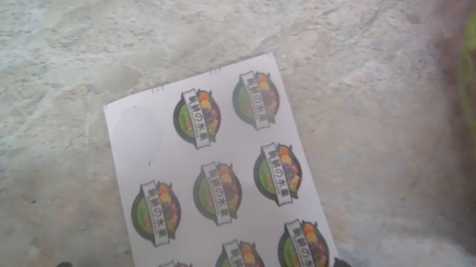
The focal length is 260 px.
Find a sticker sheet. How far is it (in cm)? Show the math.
Pixel: (232, 242)
Opposite edges: (129, 235), (317, 195)
Size in the image = sqrt((317 - 129)**2 + (235 - 195)**2) = 192 px
True size ~ 7.3 cm
Depth = focal length * true size / size in the image = 260 * 7.3 / 192 = 9.9 cm
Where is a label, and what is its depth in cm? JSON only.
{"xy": [294, 229], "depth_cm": 9.8}
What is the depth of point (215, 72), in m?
0.112
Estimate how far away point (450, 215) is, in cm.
9.8
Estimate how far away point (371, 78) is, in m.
0.110
